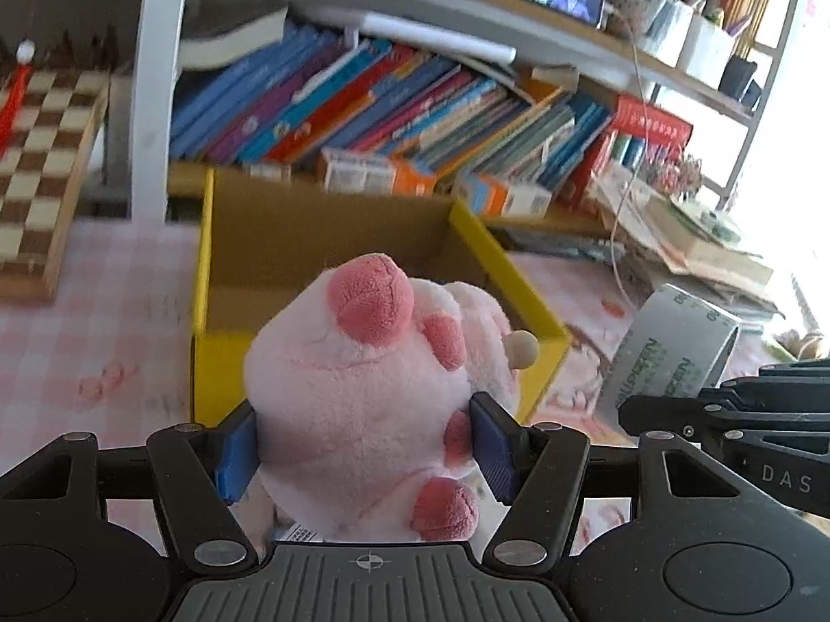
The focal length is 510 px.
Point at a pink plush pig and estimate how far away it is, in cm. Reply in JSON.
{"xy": [371, 390], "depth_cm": 12.0}
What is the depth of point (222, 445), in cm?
10.1
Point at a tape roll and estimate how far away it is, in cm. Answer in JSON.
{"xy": [672, 349], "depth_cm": 19.8}
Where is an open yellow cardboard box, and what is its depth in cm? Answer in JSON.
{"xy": [316, 239], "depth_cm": 46.9}
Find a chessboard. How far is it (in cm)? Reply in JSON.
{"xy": [22, 178], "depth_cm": 39.1}
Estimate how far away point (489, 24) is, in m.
0.734
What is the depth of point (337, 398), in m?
0.119
